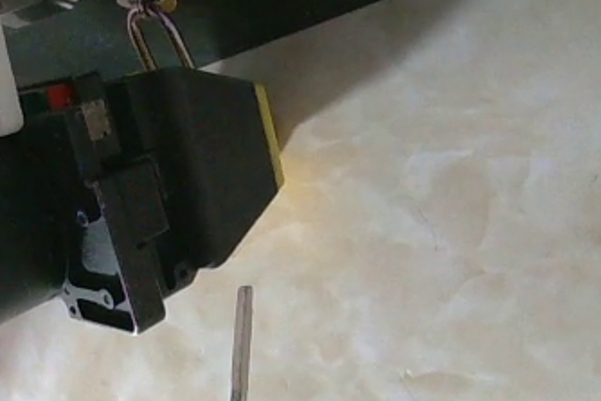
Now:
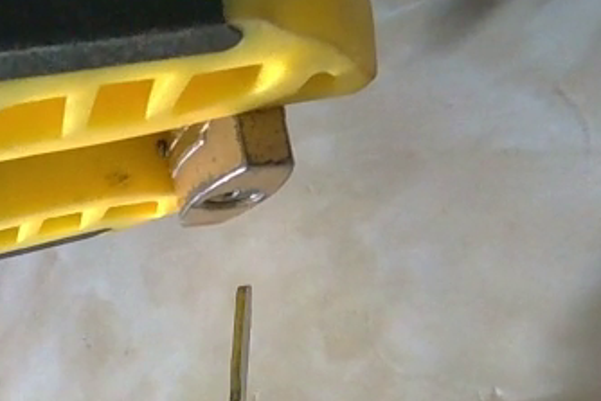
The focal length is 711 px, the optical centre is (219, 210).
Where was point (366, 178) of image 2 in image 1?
[326, 254]
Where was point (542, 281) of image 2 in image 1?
[421, 317]
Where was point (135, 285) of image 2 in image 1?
[191, 315]
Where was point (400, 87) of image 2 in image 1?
[337, 196]
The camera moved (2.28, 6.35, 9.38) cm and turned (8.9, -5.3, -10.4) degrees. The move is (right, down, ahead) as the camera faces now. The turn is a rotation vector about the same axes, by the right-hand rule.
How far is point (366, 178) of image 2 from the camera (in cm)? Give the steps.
Match in image 1: (326, 254)
Lens distortion: small
With the camera's turn undone = (326, 254) rotated by (-8.9, 5.3, 10.4) degrees = (377, 394)
Shift in y = 394 - 178 = 216 px
Pixels from centre = 394 - 210 = 184 px
Depth = (focal length * move down - pixels from centre * move ahead) / shift = (711 * 6.35 - 184 * 9.38) / 216 = (4514.85 - 1725.92) / 216 = 2788.93 / 216 = 12.9 cm
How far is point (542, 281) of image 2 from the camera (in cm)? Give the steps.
Match in image 1: (421, 317)
Lens distortion: small
With the camera's turn undone = (421, 317) rotated by (-8.9, 5.3, 10.4) degrees = (469, 483)
Shift in y = 483 - 281 = 202 px
Pixels from centre = 483 - 210 = 273 px
Depth = (focal length * move down - pixels from centre * move ahead) / shift = (711 * 6.35 - 273 * 9.38) / 202 = (4514.85 - 2560.74) / 202 = 1954.11 / 202 = 9.7 cm
